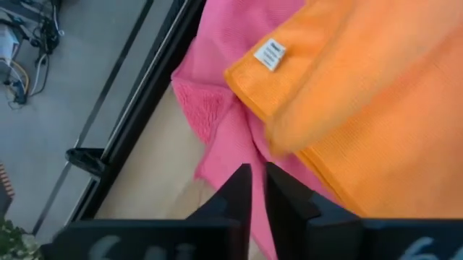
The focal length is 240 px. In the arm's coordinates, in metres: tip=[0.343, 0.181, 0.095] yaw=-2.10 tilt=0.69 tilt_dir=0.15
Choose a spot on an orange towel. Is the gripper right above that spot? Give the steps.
Orange towel: at (375, 123)
Going straight down, the gripper lands at: (295, 172)
Offset right in the picture ≈ 0.055 m
Offset up in the picture ≈ 0.030 m
Picture right, in the arm's axes = (cos(yaw), sin(yaw)) = (cos(-2.10), sin(-2.10)) = (-0.505, -0.863)
Picture up, in the arm's axes = (-sin(yaw), cos(yaw)) = (0.863, -0.505)
Move = offset right · picture right + offset up · picture up = 0.055 · (-0.505, -0.863) + 0.030 · (0.863, -0.505) = (-0.002, -0.063) m
Goal = tip + move = (0.343, 0.181) + (-0.002, -0.063) = (0.341, 0.118) m
Length of the move = √((-0.002)² + (-0.063)²) = 0.063 m
Lined up (within 0.02 m)? 0.063 ≥ 0.02, so no
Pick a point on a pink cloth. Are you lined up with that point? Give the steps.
Pink cloth: at (236, 20)
Going straight down, the gripper lands at: (295, 172)
Offset right in the picture ≈ -0.046 m
Offset up in the picture ≈ 0.139 m
Picture right, in the arm's axes = (cos(yaw), sin(yaw)) = (cos(-2.10), sin(-2.10)) = (-0.505, -0.863)
Picture up, in the arm's axes = (-sin(yaw), cos(yaw)) = (0.863, -0.505)
Move = offset right · picture right + offset up · picture up = -0.046 · (-0.505, -0.863) + 0.139 · (0.863, -0.505) = (0.143, -0.030) m
Goal = tip + move = (0.343, 0.181) + (0.143, -0.030) = (0.486, 0.151) m
Length of the move = √(0.143² + (-0.030)²) = 0.146 m
Lined up (within 0.02 m)? 0.146 ≥ 0.02, so no
